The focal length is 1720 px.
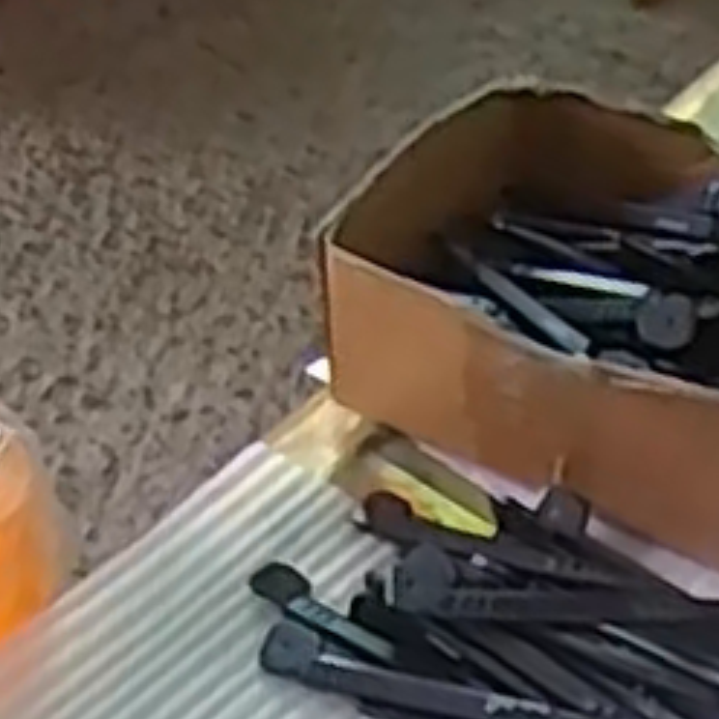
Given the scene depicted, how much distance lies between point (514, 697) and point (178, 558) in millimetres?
108

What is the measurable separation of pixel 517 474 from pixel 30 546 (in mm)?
151

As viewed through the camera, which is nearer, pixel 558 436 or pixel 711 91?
pixel 558 436

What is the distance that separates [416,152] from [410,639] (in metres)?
0.161

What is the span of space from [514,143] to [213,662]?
21.9 centimetres

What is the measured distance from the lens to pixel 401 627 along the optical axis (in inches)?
20.04

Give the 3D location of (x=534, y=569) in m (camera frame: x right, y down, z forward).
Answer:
(0.050, 0.061, 0.514)

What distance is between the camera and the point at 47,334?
1378mm

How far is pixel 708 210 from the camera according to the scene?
572 mm

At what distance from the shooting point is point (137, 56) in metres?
1.677

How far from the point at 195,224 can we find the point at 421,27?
369 millimetres

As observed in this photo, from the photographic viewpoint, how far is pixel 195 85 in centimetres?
164.4

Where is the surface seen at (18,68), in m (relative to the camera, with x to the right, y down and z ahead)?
(-0.332, -0.284, 1.644)

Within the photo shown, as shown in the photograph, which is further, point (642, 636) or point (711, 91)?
point (711, 91)

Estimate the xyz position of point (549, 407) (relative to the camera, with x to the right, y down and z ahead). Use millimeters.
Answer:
(56, 14, 518)

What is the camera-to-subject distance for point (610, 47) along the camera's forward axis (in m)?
1.688

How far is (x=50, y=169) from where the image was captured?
1514 mm

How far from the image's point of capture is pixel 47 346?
1367 millimetres

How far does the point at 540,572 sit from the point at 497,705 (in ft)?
0.164

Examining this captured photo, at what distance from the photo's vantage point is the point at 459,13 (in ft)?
5.651
